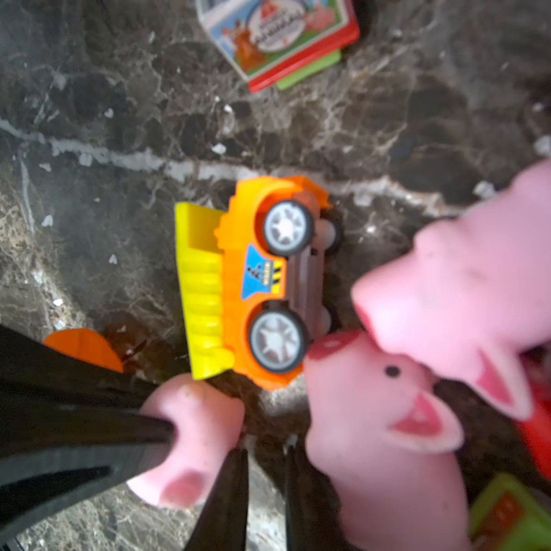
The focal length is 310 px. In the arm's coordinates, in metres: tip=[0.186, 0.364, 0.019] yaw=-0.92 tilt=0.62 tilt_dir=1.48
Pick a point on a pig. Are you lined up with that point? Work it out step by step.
Pig: pixel (199, 430)
Spot straight below the gripper: (273, 448)
Offset right in the image ≈ -0.013 m
Offset up in the image ≈ 0.013 m
Image right, in the arm's axes = (cos(yaw), sin(yaw)) = (cos(-0.92), sin(-0.92)) = (0.606, -0.796)
Image up, in the arm's axes = (-sin(yaw), cos(yaw)) = (0.796, 0.606)
Move = offset right × image right + offset up × image up = -0.013 × (0.606, -0.796) + 0.013 × (0.796, 0.606) = (0.002, 0.018) m
New position = tip + move = (0.186, 0.364) + (0.002, 0.018) = (0.188, 0.382) m
Distance to move = √(0.002² + 0.018²) = 0.018 m
Lined up (within 0.02 m)? 0.018 < 0.02, so yes
